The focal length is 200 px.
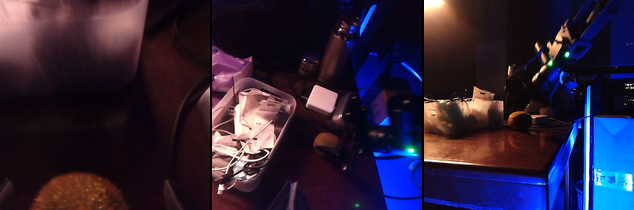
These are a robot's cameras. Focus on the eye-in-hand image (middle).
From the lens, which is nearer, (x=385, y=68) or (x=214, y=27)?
(x=214, y=27)

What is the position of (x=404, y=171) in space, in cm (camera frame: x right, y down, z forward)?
(62.3, 47.7, 144.1)

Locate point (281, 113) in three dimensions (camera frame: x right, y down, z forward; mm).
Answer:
(-85, 19, 468)

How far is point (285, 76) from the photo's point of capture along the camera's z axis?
62.4 centimetres

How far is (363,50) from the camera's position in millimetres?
890

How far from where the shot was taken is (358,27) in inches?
19.80

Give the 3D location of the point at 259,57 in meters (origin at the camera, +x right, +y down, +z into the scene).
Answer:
(-0.184, -0.155, 0.638)

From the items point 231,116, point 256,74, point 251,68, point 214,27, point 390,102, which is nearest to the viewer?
point 390,102

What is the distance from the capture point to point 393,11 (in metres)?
0.778

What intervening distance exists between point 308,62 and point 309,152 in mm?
268

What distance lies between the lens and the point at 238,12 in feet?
2.414

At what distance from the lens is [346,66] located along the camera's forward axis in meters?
0.596

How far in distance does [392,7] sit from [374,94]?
0.345m

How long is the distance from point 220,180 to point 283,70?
1.283 feet

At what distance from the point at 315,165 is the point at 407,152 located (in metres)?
0.213

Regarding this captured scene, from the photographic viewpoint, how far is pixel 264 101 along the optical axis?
1.370 ft

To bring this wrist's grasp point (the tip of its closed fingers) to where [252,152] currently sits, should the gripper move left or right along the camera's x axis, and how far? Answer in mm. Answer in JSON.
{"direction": "left", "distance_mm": 116}

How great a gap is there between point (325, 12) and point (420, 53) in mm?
1152

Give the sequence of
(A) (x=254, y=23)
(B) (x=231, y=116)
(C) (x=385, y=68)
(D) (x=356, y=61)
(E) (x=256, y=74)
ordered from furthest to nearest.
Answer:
(C) (x=385, y=68)
(D) (x=356, y=61)
(A) (x=254, y=23)
(E) (x=256, y=74)
(B) (x=231, y=116)

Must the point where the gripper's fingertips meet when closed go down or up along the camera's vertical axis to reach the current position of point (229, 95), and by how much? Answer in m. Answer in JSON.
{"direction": "up", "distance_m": 0.060}

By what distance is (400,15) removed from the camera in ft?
5.512

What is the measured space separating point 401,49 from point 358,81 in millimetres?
419

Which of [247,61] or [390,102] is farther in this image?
[247,61]

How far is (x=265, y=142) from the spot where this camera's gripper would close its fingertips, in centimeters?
33.8

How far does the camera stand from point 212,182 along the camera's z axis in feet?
1.338

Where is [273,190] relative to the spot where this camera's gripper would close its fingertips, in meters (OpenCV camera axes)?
(-0.083, 0.148, 0.335)
